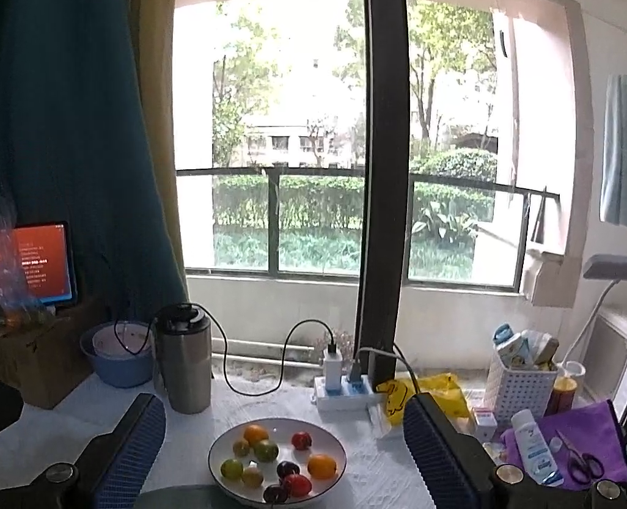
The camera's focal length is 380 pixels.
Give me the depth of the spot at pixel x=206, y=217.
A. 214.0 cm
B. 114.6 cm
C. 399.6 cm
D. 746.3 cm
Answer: A
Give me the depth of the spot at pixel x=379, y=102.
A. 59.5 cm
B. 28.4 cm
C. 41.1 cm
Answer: A
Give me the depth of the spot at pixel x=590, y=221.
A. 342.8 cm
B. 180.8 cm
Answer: B
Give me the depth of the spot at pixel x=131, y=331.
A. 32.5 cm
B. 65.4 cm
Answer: B
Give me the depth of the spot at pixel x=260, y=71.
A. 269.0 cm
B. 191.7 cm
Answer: B
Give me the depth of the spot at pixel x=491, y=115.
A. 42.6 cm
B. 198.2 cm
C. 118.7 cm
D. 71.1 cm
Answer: B
